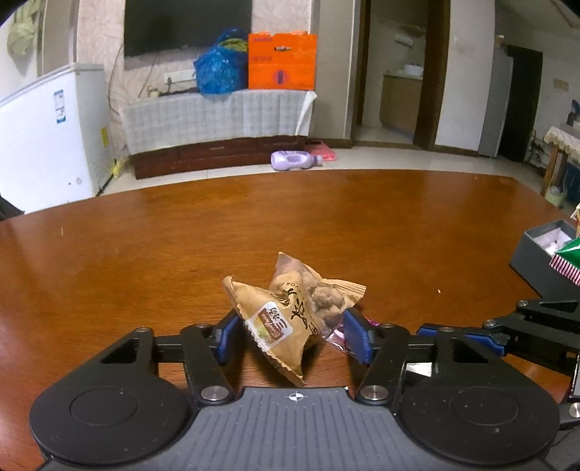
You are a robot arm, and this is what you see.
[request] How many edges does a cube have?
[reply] twelve
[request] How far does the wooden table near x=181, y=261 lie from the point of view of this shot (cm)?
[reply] about 24 centimeters
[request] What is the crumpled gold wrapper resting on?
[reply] the brown wooden table
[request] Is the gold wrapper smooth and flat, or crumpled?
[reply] crumpled
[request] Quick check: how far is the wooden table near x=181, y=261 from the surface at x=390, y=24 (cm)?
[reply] about 420 centimeters
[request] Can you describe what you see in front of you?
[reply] A crumpled gold and silver wrapper lies on a shiny brown wooden table just beyond your black gripper, with a white cabinet, an orange bag and a doorway in the room behind.
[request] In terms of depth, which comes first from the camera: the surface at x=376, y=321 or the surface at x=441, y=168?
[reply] the surface at x=376, y=321
